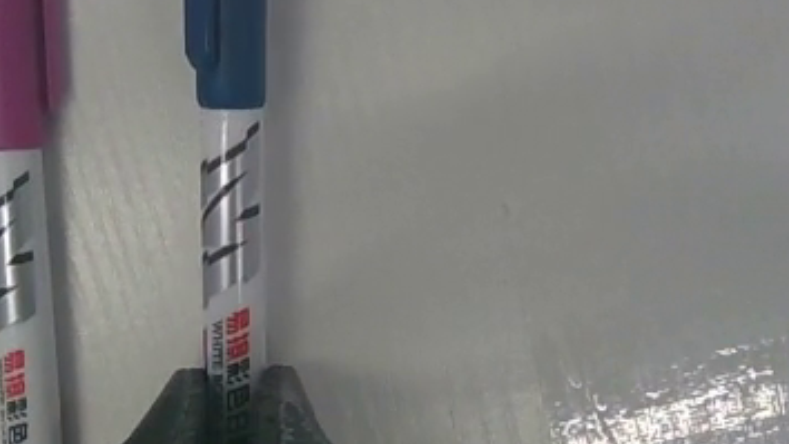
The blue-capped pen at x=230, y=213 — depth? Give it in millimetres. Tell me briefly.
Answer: 137 mm or so.
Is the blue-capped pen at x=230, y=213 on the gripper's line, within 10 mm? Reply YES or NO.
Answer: NO
